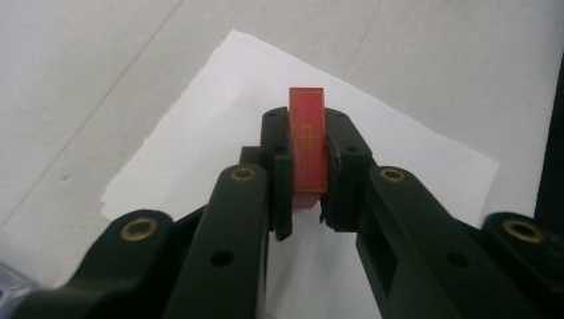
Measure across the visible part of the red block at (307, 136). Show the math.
Real size ≈ 4.4 cm
Edges: (306, 87), (310, 207)
Size in pixels = √((310 − 306)² + (207 − 87)²) = 120 px
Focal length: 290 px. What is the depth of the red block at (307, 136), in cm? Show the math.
Depth = focal length × real size / size in pixels = 290 × 4.4 / 120 = 10.6 cm
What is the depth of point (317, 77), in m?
0.142
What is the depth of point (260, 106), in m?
0.134
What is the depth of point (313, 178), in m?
0.098
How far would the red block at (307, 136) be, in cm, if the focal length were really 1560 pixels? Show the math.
Depth = focal length × real size / size in pixels = 1560 × 4.4 / 120 = 57.2 cm
